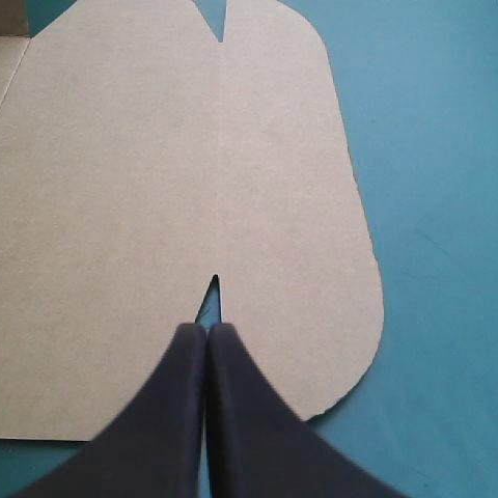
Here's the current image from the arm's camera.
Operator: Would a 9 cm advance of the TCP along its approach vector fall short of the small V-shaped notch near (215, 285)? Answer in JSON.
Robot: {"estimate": true}
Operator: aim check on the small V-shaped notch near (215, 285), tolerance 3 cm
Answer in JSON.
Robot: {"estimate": false}
